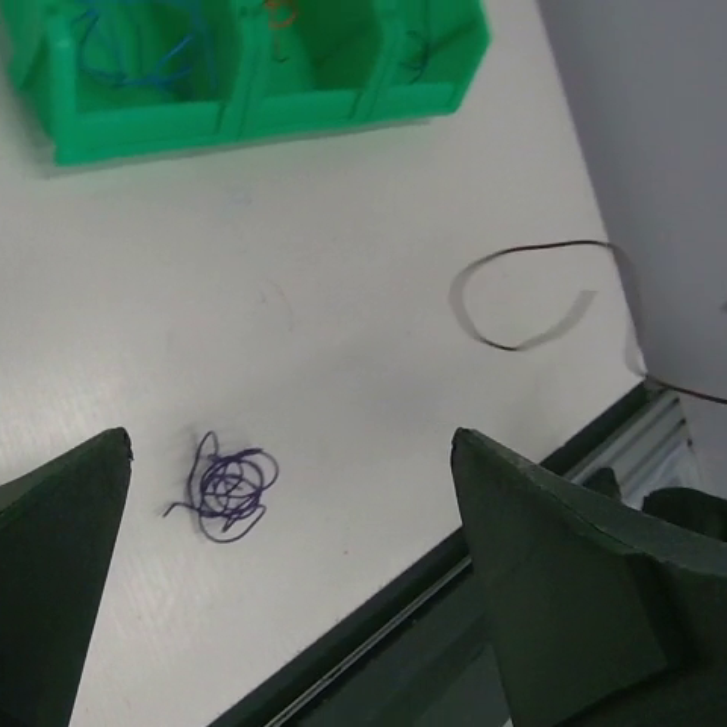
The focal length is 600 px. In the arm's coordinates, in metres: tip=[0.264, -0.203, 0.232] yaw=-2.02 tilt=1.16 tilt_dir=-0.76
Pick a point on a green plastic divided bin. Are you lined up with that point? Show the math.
Green plastic divided bin: at (355, 64)
Going straight down, the gripper lands at: (60, 461)
Gap right in the image ≈ 0.172 m
Gap up in the image ≈ 0.286 m
Image right, in the arm's axes = (cos(yaw), sin(yaw)) = (cos(-2.02), sin(-2.02)) = (-0.434, -0.901)
Image up, in the arm's axes = (-sin(yaw), cos(yaw)) = (0.901, -0.434)
Move = gap right × image right + gap up × image up = 0.172 × (-0.434, -0.901) + 0.286 × (0.901, -0.434) = (0.183, -0.279) m
New position = tip + move = (0.264, -0.203) + (0.183, -0.279) = (0.447, -0.482) m
Distance to move = √(0.183² + (-0.279)²) = 0.334 m
Lined up (within 0.02 m)? 0.334 ≥ 0.02, so no
